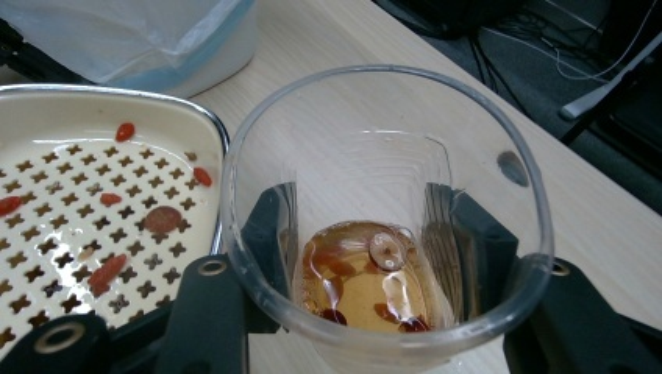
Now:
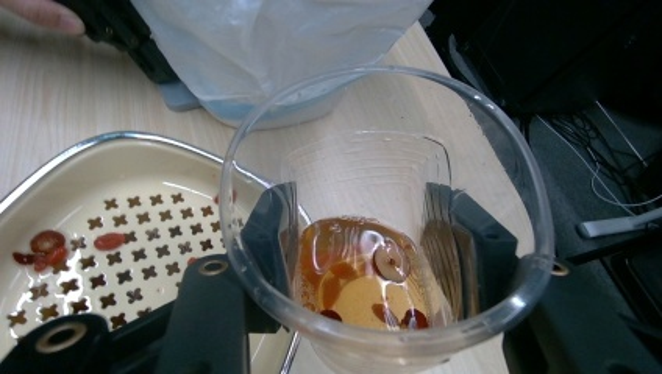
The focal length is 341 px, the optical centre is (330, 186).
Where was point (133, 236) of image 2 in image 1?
[32, 195]
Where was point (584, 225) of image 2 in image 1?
[565, 108]
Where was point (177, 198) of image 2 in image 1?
[74, 150]
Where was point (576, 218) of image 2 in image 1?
[556, 105]
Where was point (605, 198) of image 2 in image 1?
[574, 77]
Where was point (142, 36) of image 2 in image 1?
[12, 40]
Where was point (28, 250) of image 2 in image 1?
out of view
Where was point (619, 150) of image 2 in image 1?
[571, 28]
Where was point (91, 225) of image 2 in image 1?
out of view
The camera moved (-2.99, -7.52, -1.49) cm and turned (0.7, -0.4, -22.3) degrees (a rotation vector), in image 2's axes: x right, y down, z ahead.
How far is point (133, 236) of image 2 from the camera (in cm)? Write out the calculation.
In image 1: (32, 195)
Lens distortion: small
Corrected for the turn = (32, 195) rotated by (-0.7, 0.4, 22.3) degrees = (54, 87)
Disparity in y = 87 - 236 = -149 px
Pixels from centre = 87 - 186 = -99 px
Depth = (focal length * move down - pixels from centre * move ahead) / disparity = (341 * (-7.52) - (-99) * (-1.49)) / (-149) = (-2564.32 - 147.51) / (-149) = -2711.83 / (-149) = 18.2 cm
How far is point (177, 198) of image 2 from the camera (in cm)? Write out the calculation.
In image 1: (74, 150)
Lens distortion: small
Corrected for the turn = (74, 150) rotated by (-0.7, 0.4, 22.3) degrees = (110, 61)
Disparity in y = 61 - 198 = -137 px
Pixels from centre = 61 - 186 = -125 px
Depth = (focal length * move down - pixels from centre * move ahead) / disparity = (341 * (-7.52) - (-125) * (-1.49)) / (-137) = (-2564.32 - 186.25) / (-137) = -2750.57 / (-137) = 20.1 cm
